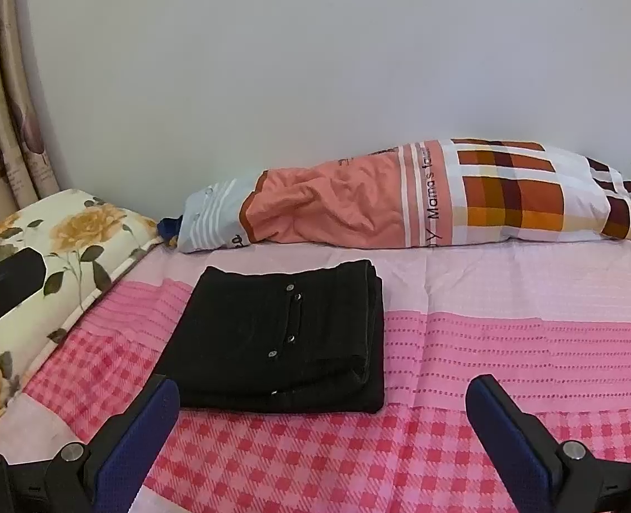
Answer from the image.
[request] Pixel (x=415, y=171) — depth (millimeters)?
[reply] Pixel (x=415, y=171) lies at roughly 512 mm from the camera.
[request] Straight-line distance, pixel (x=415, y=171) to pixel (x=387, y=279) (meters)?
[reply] The segment joining pixel (x=415, y=171) and pixel (x=387, y=279) has a length of 0.180 m.
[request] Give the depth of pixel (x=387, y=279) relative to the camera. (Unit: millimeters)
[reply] Pixel (x=387, y=279) is at a depth of 469 mm.
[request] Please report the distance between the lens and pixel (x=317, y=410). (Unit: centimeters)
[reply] Measured from the camera, pixel (x=317, y=410) is 30.1 cm away.
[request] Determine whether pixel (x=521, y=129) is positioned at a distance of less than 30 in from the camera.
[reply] Yes
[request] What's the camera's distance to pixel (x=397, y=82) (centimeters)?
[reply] From the viewpoint of this photo, pixel (x=397, y=82) is 54.0 cm away.
